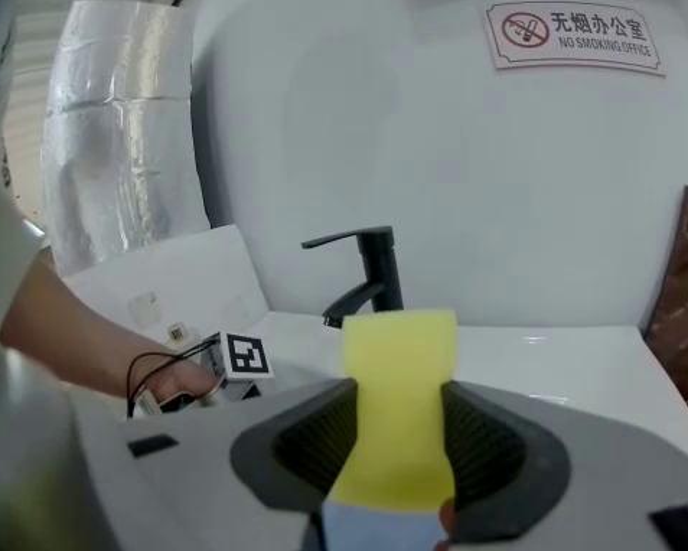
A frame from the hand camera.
- Seen from the camera, which is farther off, the surface at (260, 225) or the surface at (456, 139)?
- the surface at (260, 225)
- Estimate depth: the yellow scrubber @ (394, 382).
- ~10.3cm
- What's the spatial distance between the yellow scrubber @ (394, 382) and the surface at (362, 212)?
- ~29.8cm
